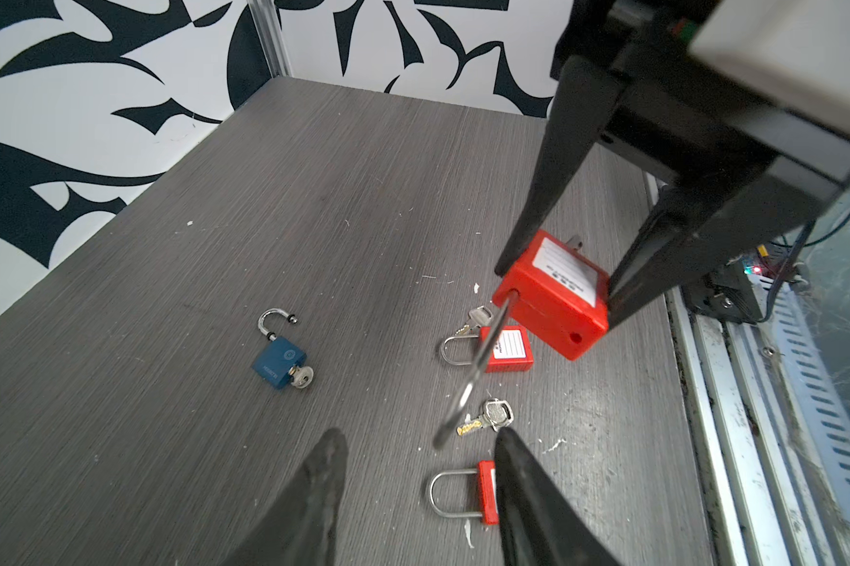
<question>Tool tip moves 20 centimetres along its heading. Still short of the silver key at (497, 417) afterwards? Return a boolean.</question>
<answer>False</answer>
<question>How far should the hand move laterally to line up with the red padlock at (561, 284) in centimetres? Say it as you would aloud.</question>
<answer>Six centimetres right.</answer>
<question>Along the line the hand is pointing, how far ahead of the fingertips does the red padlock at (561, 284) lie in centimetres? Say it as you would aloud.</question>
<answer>Five centimetres.</answer>
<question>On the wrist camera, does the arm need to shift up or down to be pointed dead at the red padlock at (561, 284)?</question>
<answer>Up.</answer>
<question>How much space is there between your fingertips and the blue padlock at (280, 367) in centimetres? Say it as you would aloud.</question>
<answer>Twenty-six centimetres.</answer>
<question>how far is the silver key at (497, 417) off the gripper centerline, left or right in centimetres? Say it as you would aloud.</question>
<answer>Eight centimetres right.</answer>
